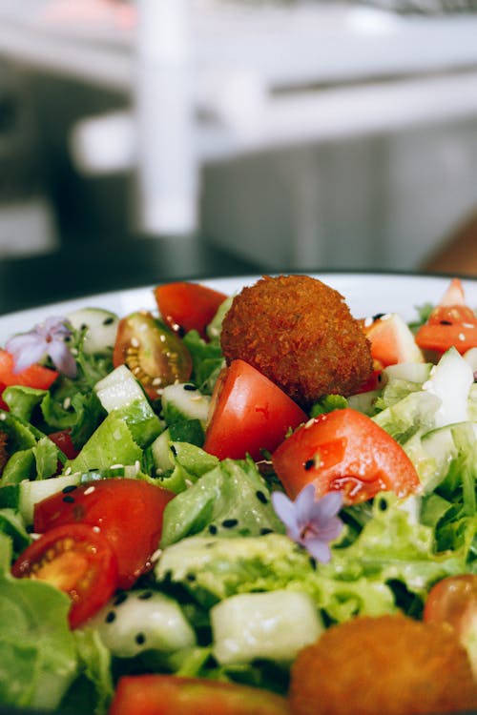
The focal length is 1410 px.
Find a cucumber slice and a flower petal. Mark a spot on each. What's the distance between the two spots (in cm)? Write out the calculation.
Cucumber slice: pixel (263, 626), depth ~ 32.8 cm
Flower petal: pixel (285, 511), depth ~ 34.0 cm
Offset in the image plane ~ 2.6 cm
Depth offset = 34.0 - 32.8 = 1.2 cm
Straight-line distance = sqrt(offset in the image plane**2 + depth offset**2) = sqrt(2.6**2 + 1.2**2) = 2.9 cm
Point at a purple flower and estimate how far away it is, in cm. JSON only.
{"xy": [311, 520], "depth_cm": 34.0}
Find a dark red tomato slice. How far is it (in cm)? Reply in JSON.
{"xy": [344, 458], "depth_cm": 36.5}
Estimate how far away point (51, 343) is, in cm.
47.2
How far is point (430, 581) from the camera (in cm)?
34.6
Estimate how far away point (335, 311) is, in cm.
41.4
